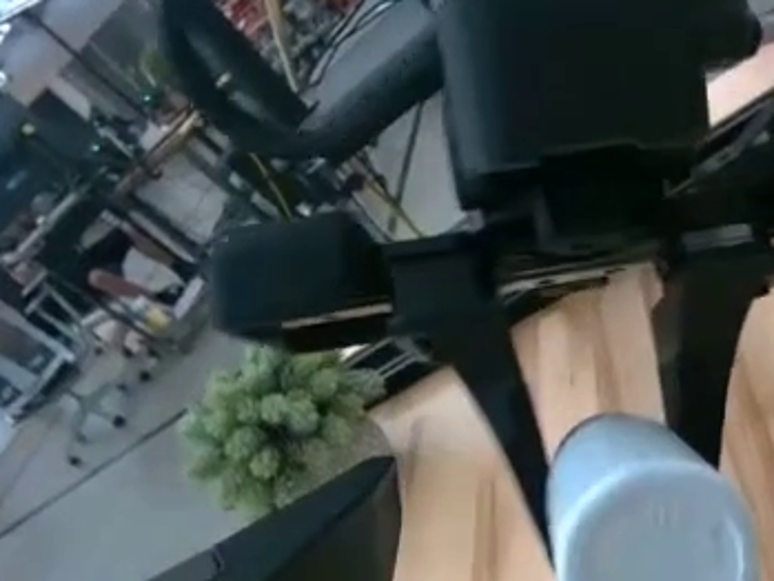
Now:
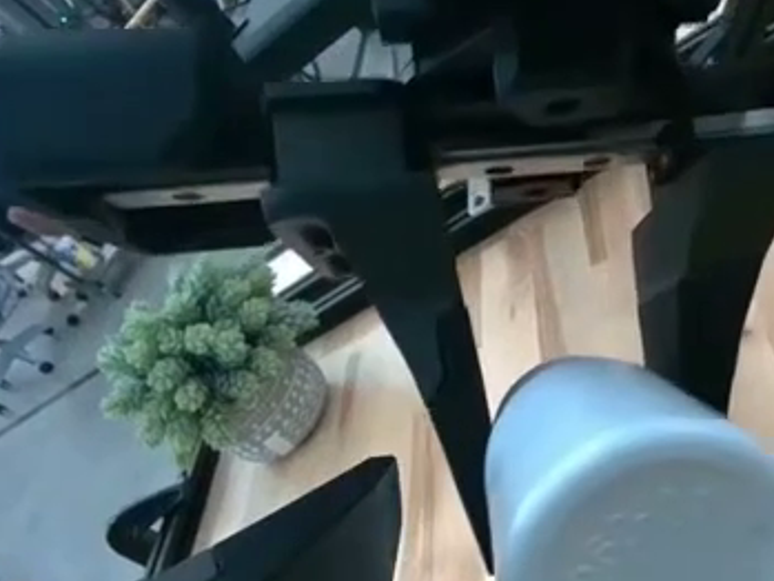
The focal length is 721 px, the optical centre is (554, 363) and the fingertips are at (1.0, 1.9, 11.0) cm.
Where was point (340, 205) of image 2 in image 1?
[438, 323]
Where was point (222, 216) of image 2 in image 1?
[351, 328]
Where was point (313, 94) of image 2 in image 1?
[416, 252]
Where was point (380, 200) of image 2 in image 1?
[464, 318]
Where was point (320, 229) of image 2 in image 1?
[425, 339]
